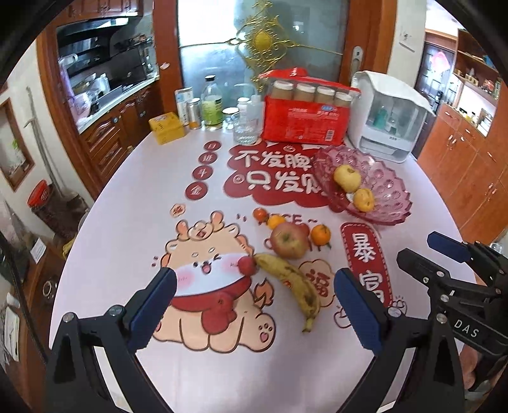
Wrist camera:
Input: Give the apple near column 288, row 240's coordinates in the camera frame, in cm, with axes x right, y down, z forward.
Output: [5.7, 4.0, 30.6]
